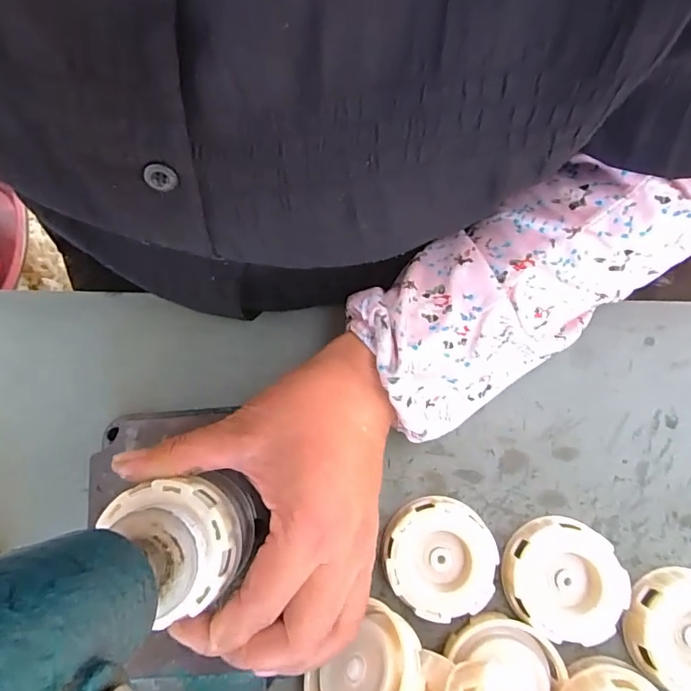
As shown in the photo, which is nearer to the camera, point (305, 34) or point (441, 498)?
point (305, 34)

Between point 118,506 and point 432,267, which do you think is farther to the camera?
point 432,267

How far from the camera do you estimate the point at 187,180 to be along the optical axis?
0.19 meters

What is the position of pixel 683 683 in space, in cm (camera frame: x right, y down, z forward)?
(17.7, 17.6, 25.6)

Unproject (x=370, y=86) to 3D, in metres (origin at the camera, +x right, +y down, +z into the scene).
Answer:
(0.008, -0.086, 0.163)

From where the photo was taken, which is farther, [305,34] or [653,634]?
[653,634]

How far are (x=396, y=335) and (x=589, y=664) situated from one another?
0.21 m

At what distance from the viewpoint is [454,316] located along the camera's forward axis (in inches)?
9.42

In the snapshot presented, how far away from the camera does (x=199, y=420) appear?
0.900 feet

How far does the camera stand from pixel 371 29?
0.15 meters

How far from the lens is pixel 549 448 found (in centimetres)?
29.6

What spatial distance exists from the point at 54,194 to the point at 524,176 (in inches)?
8.17

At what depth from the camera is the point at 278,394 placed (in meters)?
0.23

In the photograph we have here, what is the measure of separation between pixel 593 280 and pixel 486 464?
0.12 metres

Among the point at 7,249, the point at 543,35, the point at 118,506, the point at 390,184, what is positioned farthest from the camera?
the point at 7,249

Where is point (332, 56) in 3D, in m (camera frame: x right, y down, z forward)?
(-0.004, -0.093, 0.158)

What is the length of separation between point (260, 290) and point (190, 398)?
92 mm

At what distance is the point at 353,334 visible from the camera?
0.25m

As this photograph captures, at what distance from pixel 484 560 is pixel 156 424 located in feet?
0.65

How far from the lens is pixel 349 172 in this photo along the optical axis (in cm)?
18.5

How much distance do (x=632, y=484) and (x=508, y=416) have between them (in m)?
0.08

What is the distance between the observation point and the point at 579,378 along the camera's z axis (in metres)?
0.30

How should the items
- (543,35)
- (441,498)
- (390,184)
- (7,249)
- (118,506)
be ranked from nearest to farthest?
(543,35)
(390,184)
(118,506)
(441,498)
(7,249)
